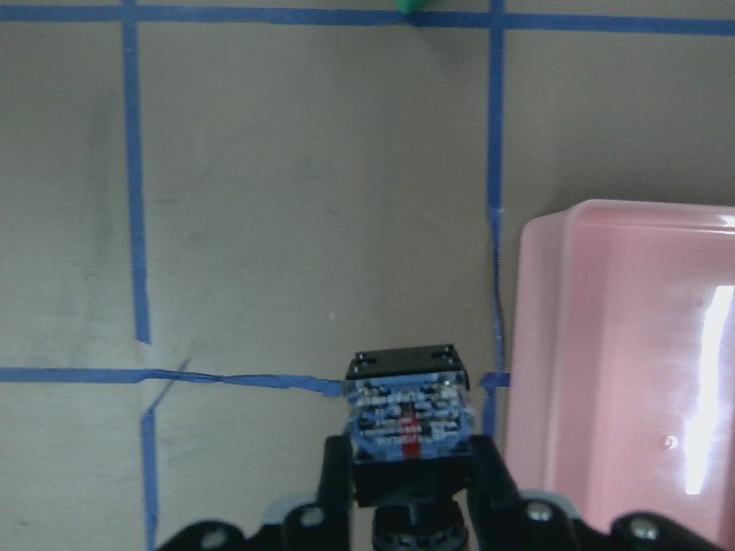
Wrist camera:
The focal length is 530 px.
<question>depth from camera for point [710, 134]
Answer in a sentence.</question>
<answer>That's 354 mm.</answer>
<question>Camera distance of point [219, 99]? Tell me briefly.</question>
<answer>Somewhere near 346 mm.</answer>
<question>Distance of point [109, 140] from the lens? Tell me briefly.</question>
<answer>About 348 mm from the camera.</answer>
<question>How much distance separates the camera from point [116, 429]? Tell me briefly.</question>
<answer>Looks like 371 mm.</answer>
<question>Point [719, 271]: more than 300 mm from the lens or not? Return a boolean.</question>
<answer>true</answer>
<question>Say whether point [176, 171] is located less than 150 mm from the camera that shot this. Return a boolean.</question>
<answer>false</answer>
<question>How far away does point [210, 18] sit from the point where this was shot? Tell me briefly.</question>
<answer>Maybe 341 mm.</answer>
